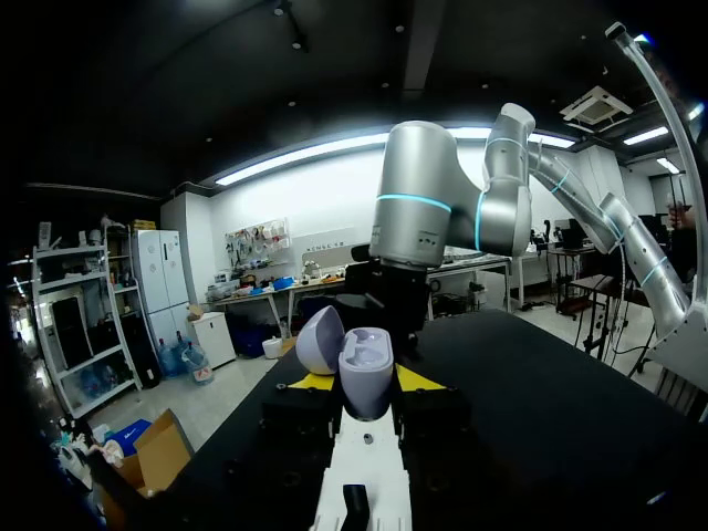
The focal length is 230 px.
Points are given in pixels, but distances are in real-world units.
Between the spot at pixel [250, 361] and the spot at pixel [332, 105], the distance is 348 cm.
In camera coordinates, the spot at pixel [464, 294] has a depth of 307 cm.
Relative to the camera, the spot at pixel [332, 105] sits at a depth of 254 cm.
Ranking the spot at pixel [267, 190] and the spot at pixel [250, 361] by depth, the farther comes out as the spot at pixel [267, 190].
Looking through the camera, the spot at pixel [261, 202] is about 318 cm away.
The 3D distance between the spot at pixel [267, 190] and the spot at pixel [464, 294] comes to 329 cm.
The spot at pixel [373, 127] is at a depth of 255 cm.
